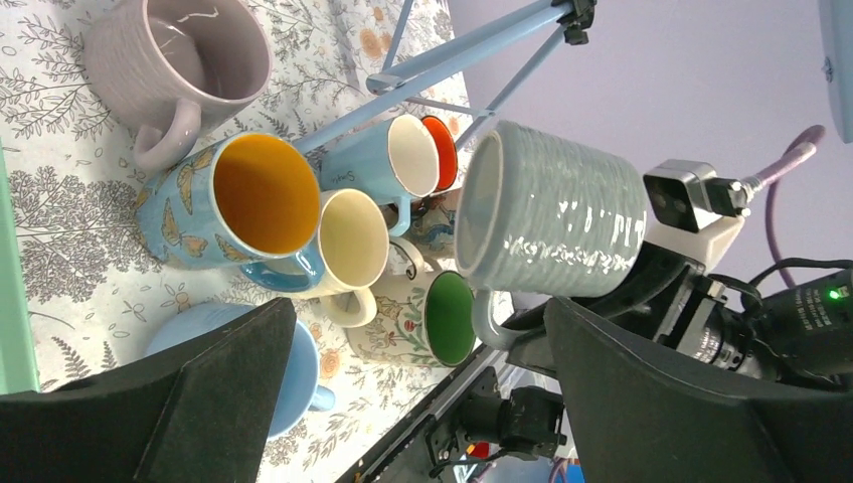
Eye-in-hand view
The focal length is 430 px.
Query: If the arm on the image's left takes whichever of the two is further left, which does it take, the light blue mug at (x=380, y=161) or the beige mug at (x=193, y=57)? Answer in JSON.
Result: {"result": "the beige mug"}
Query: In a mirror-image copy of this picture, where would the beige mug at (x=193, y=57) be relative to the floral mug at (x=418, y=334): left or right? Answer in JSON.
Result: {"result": "right"}
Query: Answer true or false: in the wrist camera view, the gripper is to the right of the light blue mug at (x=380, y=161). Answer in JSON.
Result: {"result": "true"}
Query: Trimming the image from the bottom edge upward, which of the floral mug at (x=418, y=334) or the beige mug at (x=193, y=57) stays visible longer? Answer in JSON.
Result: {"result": "the beige mug"}
